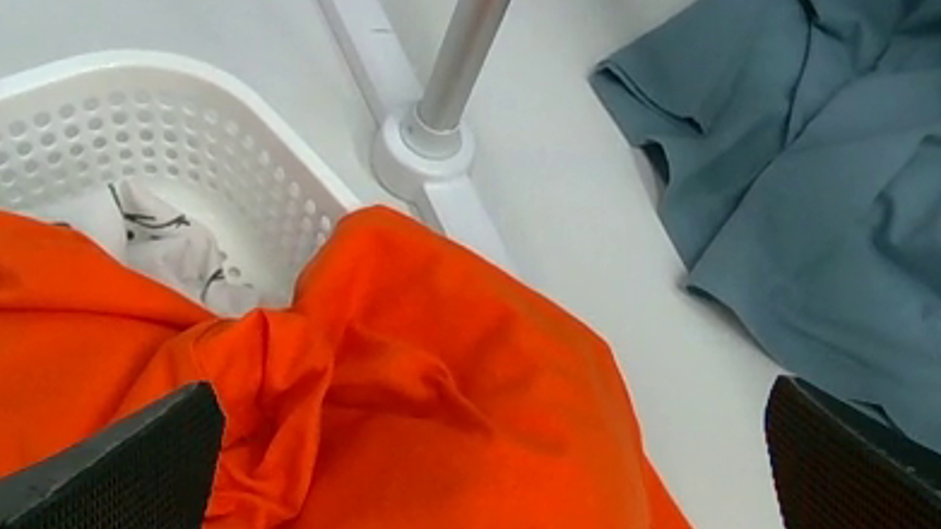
The gripper backs away from the white basket at column 13, row 104 by moving to the right.
In the image, the white basket at column 13, row 104 is, relative to the orange shirt at column 446, row 431, on the left.
Toward the white basket at column 13, row 104, the orange shirt at column 446, row 431 must move in the image in this vertical direction: up.
